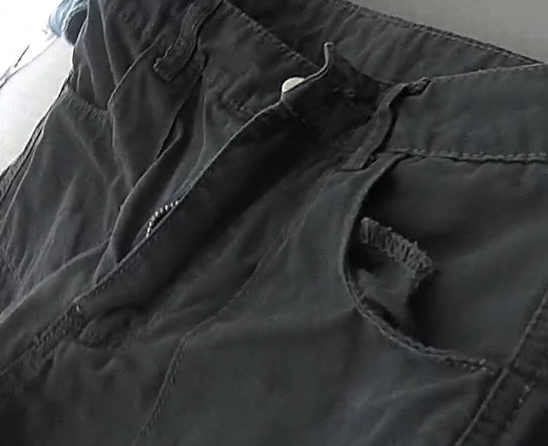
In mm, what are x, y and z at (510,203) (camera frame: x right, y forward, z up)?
(77, 191, 8)

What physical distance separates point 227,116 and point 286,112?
0.045m

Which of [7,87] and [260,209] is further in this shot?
[7,87]

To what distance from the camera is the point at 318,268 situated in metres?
0.215

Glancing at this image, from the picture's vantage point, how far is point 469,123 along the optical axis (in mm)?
217

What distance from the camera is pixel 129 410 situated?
0.750ft

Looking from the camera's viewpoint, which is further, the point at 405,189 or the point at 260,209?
the point at 260,209

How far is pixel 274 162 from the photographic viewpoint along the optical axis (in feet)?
0.848

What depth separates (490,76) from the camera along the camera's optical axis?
216 mm

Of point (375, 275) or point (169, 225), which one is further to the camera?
point (169, 225)

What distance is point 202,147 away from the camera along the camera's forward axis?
28.8 cm

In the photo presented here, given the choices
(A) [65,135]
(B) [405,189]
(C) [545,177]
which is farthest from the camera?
(A) [65,135]

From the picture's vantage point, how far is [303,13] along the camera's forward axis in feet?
1.006

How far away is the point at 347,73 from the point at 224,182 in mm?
70

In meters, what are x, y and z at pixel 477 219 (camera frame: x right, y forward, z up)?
(0.068, 0.196, 0.002)

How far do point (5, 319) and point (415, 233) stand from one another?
0.184 metres

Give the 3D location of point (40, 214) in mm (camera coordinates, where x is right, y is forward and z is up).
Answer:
(-141, 349, 9)

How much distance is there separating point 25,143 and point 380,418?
1.441ft

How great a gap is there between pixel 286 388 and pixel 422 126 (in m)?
0.114

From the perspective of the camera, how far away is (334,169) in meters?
0.247

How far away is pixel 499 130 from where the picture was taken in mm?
206

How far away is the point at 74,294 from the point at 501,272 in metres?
0.182

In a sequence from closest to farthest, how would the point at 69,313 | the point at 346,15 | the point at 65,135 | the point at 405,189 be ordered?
the point at 405,189 < the point at 69,313 < the point at 346,15 < the point at 65,135
